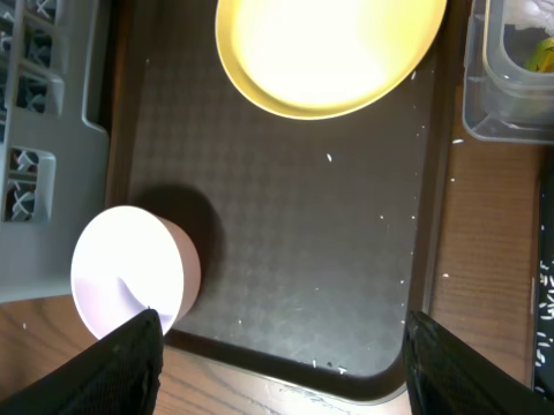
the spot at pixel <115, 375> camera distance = 7.9 centimeters
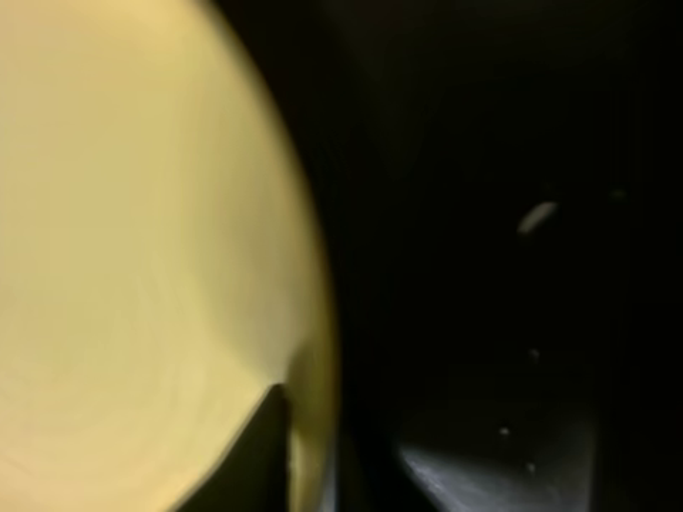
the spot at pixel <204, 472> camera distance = 11.1 centimeters
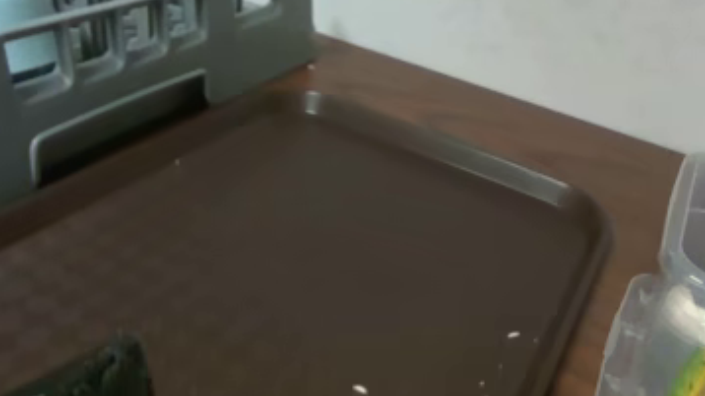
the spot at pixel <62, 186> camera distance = 41.6 centimeters
